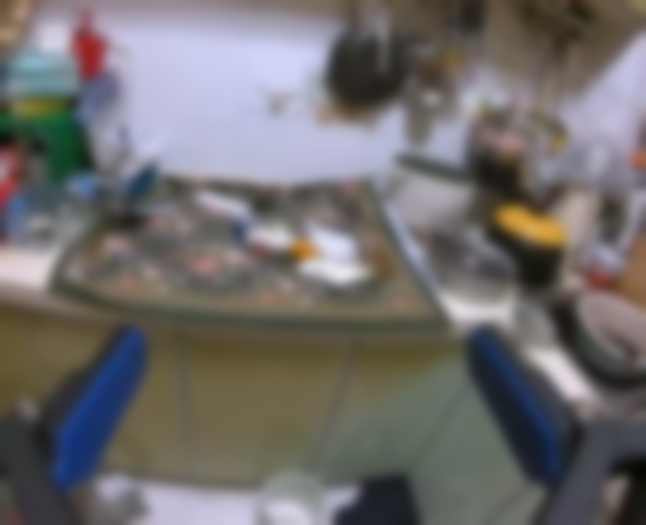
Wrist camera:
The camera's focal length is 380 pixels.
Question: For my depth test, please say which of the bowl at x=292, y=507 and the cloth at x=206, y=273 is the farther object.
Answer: the bowl

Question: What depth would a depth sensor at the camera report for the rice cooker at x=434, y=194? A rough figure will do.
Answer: 92 centimetres

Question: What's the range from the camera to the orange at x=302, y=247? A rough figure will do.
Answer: 79 centimetres

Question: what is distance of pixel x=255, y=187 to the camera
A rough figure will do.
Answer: 108 centimetres

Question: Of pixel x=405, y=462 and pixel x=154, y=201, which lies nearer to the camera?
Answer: pixel x=154, y=201

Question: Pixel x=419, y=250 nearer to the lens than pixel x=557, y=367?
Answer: nope

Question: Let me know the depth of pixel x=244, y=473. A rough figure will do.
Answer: 95 centimetres

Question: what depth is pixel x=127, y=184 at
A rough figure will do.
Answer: 86 centimetres

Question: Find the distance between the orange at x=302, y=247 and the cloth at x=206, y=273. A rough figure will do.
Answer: 21 centimetres

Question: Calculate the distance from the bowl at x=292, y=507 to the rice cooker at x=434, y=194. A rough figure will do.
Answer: 98 centimetres

